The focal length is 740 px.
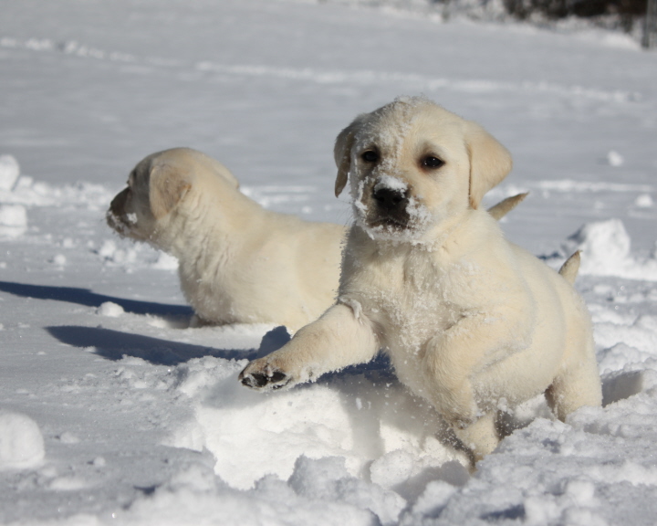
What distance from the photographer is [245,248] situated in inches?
168

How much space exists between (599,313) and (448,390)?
2154 millimetres

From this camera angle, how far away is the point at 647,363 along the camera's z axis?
11.3 feet

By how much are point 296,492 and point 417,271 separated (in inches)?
36.6

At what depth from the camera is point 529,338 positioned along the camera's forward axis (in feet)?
8.95

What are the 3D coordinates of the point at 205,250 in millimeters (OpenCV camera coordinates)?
(-706, -71, 4277)

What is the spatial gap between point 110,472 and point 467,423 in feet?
4.27

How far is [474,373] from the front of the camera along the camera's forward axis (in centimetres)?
264

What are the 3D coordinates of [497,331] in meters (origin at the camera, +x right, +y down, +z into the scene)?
(0.59, 0.24, 2.61)

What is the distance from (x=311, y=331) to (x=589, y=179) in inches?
277

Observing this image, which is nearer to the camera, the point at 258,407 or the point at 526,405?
the point at 258,407

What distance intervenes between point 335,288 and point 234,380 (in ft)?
5.45

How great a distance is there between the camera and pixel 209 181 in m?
4.34

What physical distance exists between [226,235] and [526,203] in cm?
434

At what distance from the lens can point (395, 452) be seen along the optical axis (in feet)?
8.75

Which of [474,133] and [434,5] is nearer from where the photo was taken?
[474,133]

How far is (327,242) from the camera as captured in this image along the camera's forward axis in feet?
14.6

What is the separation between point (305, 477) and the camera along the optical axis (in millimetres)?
2154

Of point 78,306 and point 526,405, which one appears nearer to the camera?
point 526,405

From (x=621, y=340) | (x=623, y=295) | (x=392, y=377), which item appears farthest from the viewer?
(x=623, y=295)

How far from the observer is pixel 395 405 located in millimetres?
3094

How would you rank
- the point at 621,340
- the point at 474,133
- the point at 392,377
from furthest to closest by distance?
the point at 621,340
the point at 392,377
the point at 474,133

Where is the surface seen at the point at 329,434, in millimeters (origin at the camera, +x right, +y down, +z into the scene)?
(5, 659, 2863)
